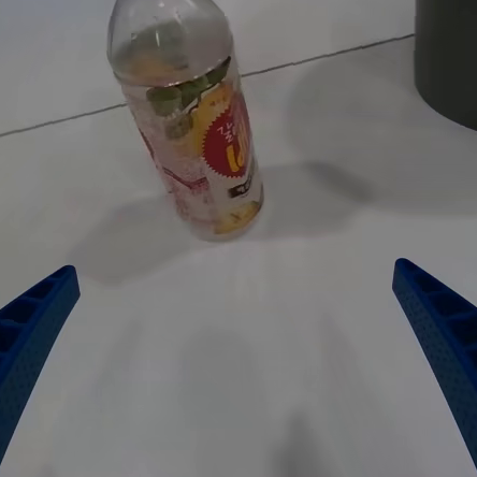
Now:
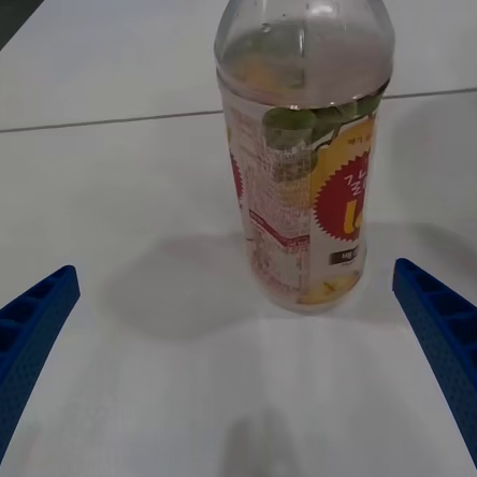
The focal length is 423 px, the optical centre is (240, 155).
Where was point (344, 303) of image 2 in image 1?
[252, 228]
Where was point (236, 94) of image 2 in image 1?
[126, 82]
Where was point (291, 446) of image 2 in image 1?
[218, 329]
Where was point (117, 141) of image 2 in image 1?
[61, 137]
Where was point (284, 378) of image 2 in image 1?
[210, 287]
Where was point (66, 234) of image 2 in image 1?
[28, 219]
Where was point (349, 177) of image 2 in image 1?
[220, 129]
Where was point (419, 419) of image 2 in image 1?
[305, 293]
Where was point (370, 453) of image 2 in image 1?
[272, 321]
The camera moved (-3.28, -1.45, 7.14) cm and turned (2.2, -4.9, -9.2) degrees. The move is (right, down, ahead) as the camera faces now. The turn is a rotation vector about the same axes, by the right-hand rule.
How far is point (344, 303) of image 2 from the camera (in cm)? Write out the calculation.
Match in image 1: (252, 228)
Lens distortion: small
Corrected for the turn = (252, 228) rotated by (-2.2, 4.9, 9.2) degrees = (275, 249)
Parallax in x = 275 - 344 = -69 px
Pixels from centre = 275 - 240 = 35 px
Depth = (focal length * move right - pixels from centre * move ahead) / parallax = (423 * (-3.28) - 35 * 7.14) / (-69) = (-1387.44 - 249.9) / (-69) = -1637.34 / (-69) = 23.7 cm
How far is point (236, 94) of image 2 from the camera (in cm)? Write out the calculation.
Match in image 1: (126, 82)
Lens distortion: small
Corrected for the turn = (126, 82) rotated by (-2.2, 4.9, 9.2) degrees = (176, 86)
Parallax in x = 176 - 236 = -60 px
Pixels from centre = 176 - 240 = -64 px
Depth = (focal length * move right - pixels from centre * move ahead) / parallax = (423 * (-3.28) - (-64) * 7.14) / (-60) = (-1387.44 - (-456.96)) / (-60) = -930.48 / (-60) = 15.5 cm
